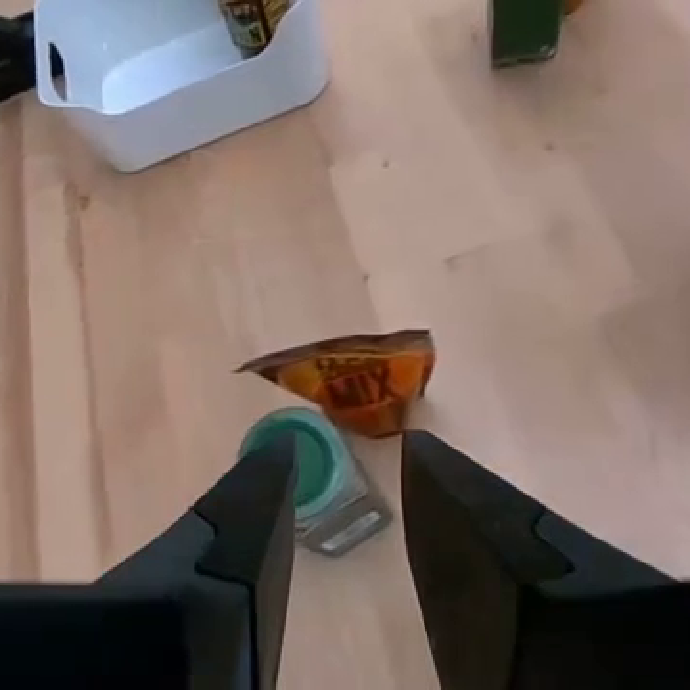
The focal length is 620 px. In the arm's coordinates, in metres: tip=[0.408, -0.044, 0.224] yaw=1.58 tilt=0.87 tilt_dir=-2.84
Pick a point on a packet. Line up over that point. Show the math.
Packet: pixel (359, 374)
Going straight down, the gripper lands at: (460, 580)
Error right in the image ≈ -0.031 m
Error up in the image ≈ 0.087 m
Image right, in the arm's axes = (cos(yaw), sin(yaw)) = (cos(1.58), sin(1.58)) = (-0.009, 1.000)
Image up, in the arm's axes = (-sin(yaw), cos(yaw)) = (-1.000, -0.009)
Move = error right × image right + error up × image up = -0.031 × (-0.009, 1.000) + 0.087 × (-1.000, -0.009) = (-0.087, -0.032) m
Target = tip + move = (0.408, -0.044) + (-0.087, -0.032) = (0.321, -0.076) m
Distance to move = √((-0.087)² + (-0.032)²) = 0.093 m
Lined up before the move (within 0.02 m)? 0.093 ≥ 0.02, so no
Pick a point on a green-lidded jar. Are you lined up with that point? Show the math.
Green-lidded jar: pixel (344, 514)
Going straight down, the gripper lands at: (460, 580)
Error right in the image ≈ -0.037 m
Error up in the image ≈ 0.019 m
Image right, in the arm's axes = (cos(yaw), sin(yaw)) = (cos(1.58), sin(1.58)) = (-0.009, 1.000)
Image up, in the arm's axes = (-sin(yaw), cos(yaw)) = (-1.000, -0.009)
Move = error right × image right + error up × image up = -0.037 × (-0.009, 1.000) + 0.019 × (-1.000, -0.009) = (-0.019, -0.037) m
Target = tip + move = (0.408, -0.044) + (-0.019, -0.037) = (0.389, -0.081) m
Distance to move = √((-0.019)² + (-0.037)²) = 0.042 m
Lined up (within 0.02 m)? 0.042 ≥ 0.02, so no
